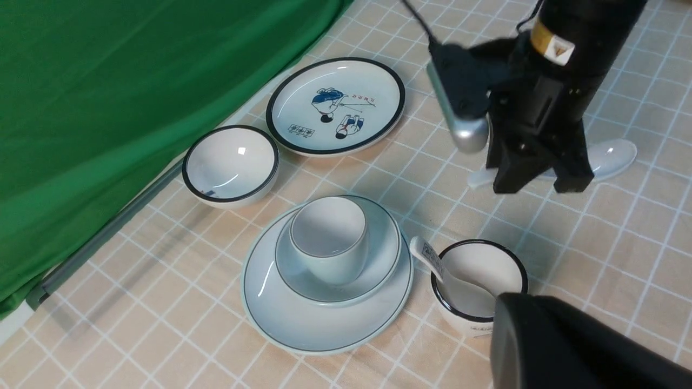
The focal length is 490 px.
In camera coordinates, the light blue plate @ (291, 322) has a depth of forty-eight centimetres.
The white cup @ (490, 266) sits forty-four centimetres from the camera.
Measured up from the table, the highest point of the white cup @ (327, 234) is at nine centimetres.
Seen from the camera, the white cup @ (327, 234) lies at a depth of forty-six centimetres.
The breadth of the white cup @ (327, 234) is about seven centimetres.
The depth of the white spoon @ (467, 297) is forty-six centimetres.
